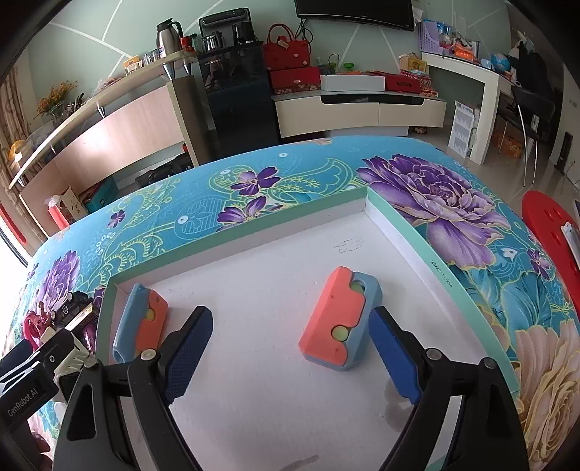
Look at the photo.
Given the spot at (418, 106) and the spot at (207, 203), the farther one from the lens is the spot at (418, 106).
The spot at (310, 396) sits 5 inches from the camera.
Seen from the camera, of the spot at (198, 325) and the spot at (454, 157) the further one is the spot at (454, 157).
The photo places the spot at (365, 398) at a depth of 4 inches.
